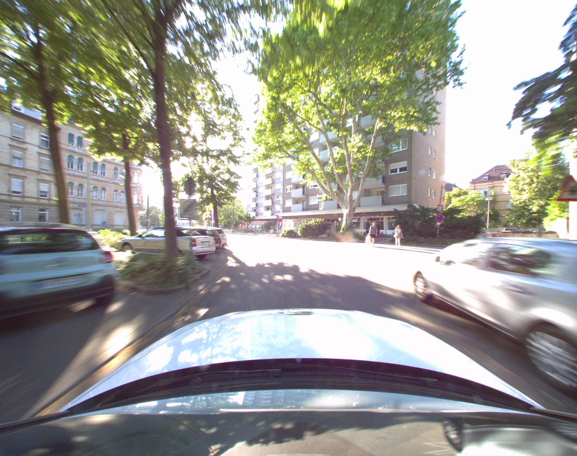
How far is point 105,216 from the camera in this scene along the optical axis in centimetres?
3983

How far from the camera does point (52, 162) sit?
26.2ft

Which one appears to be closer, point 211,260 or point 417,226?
point 211,260

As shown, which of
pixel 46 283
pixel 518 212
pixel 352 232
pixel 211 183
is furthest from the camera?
pixel 518 212

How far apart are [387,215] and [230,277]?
25.7 meters

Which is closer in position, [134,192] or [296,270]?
[296,270]

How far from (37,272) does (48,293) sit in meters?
0.32

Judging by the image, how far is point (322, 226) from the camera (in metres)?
26.1

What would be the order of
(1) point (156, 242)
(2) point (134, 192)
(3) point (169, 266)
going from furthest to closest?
(2) point (134, 192) → (1) point (156, 242) → (3) point (169, 266)

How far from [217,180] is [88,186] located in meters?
33.2

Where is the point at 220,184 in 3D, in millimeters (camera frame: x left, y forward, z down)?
(5758, 18515, -3641)

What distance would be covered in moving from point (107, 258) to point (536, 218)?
7004 centimetres

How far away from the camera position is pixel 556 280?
216cm

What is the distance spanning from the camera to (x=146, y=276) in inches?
213

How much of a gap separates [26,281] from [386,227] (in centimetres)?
2959

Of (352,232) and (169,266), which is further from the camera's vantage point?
(352,232)

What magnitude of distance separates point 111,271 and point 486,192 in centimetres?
8817

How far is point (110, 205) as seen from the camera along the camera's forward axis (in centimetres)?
4056

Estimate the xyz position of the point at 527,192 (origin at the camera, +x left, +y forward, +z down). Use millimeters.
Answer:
(-50919, 45283, -7493)

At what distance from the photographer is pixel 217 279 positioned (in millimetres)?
6513

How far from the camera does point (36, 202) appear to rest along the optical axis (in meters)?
30.6

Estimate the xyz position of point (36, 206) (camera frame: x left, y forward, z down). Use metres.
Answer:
(34.89, 30.65, -2.91)

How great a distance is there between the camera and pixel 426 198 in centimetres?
2766
